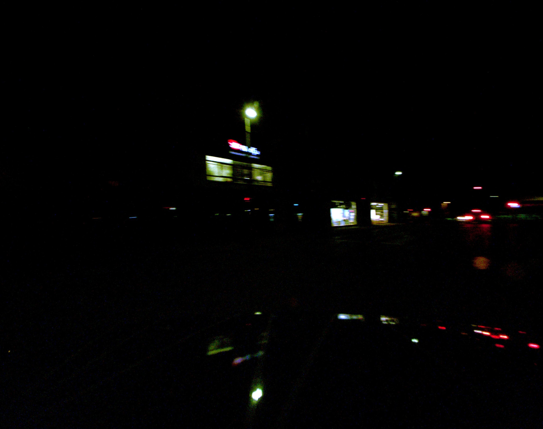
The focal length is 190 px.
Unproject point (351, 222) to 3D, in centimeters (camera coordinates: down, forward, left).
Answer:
(85, 2743, -1131)

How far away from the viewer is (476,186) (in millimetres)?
34841

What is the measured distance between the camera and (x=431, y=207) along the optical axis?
54.3m

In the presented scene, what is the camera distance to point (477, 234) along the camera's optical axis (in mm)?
13935

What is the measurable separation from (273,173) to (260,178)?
1508 millimetres

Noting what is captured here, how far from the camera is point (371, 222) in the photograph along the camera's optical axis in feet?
99.7

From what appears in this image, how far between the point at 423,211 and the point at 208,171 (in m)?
64.9

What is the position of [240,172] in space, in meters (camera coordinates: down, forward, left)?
(-3.61, 15.69, 2.66)

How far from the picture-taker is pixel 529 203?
39.9 meters

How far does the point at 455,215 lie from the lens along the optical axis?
72.4 metres

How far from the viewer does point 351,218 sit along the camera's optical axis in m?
28.1

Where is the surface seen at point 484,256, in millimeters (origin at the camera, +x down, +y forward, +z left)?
(1455, 7049, -7830)

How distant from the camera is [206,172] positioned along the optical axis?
13758mm

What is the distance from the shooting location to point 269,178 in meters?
17.4
